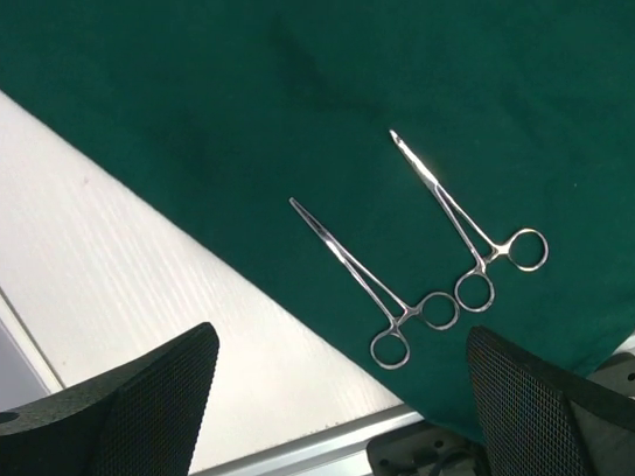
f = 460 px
Question: The green cloth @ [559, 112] — how far ahead of the fingertips along the approach axis?
Answer: Approximately 15.4 centimeters

Question: The metal instrument @ [356, 270] — how far ahead of the fingertips along the approach axis?
Answer: Approximately 10.1 centimeters

Question: How far left or right should I steer the arm to line up with the metal instrument @ [356, 270]?
Answer: Right: 0.7 centimeters

Question: What direction, left or right, puts the gripper in line with the green cloth?
Answer: Right

